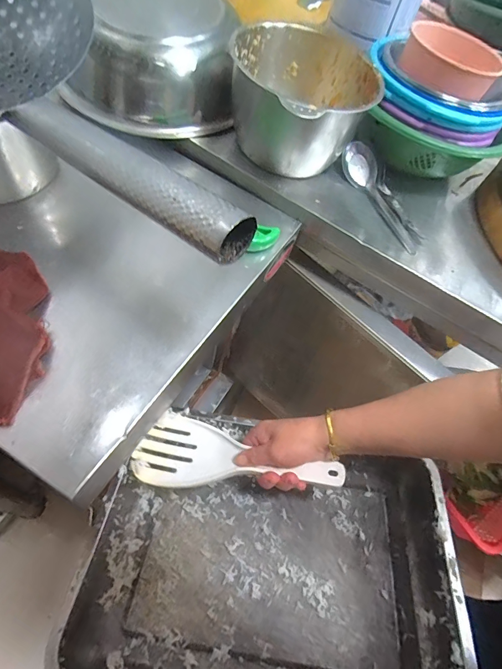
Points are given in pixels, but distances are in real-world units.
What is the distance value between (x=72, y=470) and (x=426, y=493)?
43.9 cm

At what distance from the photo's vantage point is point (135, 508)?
1.492 ft

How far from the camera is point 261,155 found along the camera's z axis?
45.5 centimetres

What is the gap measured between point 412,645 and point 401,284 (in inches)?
15.31

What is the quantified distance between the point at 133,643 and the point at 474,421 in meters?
0.397

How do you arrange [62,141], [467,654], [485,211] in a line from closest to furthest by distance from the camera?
[62,141] < [467,654] < [485,211]

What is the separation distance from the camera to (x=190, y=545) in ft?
1.429

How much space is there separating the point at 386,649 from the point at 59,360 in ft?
1.414

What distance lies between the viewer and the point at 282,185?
0.461 m

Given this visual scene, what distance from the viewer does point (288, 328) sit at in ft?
2.250

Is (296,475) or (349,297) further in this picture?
(349,297)

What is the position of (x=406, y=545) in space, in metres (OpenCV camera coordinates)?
(0.188, 0.254, 0.445)

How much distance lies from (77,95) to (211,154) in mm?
180

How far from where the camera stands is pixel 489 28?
2.164ft

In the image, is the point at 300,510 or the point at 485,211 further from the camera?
the point at 485,211

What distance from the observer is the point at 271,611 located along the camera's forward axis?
40.0 centimetres

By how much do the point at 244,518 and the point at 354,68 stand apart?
57.7 centimetres

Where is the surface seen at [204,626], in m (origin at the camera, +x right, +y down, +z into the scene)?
(-0.048, 0.305, 0.387)

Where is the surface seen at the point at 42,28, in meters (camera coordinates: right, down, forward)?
(-0.210, -0.308, 0.373)

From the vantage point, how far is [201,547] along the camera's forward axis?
1.426ft

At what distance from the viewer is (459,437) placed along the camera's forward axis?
0.336m

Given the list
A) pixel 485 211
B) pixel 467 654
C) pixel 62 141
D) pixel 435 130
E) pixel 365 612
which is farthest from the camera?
pixel 485 211

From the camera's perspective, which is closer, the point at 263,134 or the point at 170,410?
the point at 263,134
